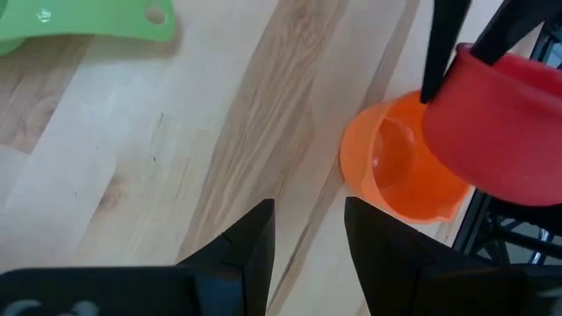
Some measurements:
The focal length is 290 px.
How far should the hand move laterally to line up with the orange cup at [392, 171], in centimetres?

right by 7.9

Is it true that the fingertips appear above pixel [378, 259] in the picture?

yes

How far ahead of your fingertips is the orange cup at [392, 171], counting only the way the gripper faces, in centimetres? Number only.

12.2

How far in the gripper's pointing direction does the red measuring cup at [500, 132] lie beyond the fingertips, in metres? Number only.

0.015

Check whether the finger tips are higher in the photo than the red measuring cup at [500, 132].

no

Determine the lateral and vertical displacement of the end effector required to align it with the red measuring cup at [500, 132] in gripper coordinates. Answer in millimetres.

right by 78 and up by 28

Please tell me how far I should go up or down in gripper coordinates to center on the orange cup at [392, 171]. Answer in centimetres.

down by 3.3

